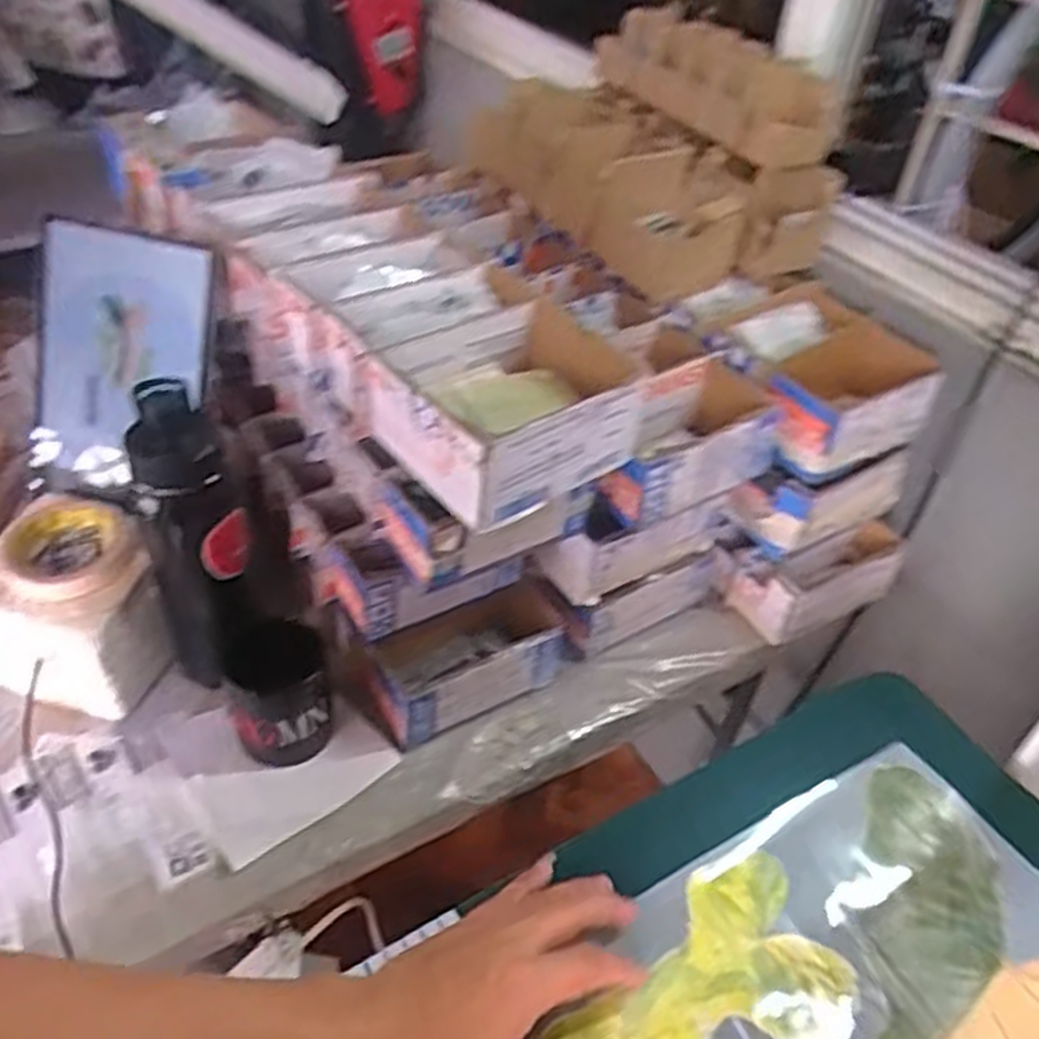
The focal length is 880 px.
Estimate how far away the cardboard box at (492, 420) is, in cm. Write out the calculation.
Edges: (390, 455), (636, 370)
Real span ≈ 19.0 cm
Span in pixels = √((636 - 390)² + (455 - 370)²) = 260 px
Depth = focal length × real span / span in pixels = 880 × 19.0 / 260 = 64.3 cm
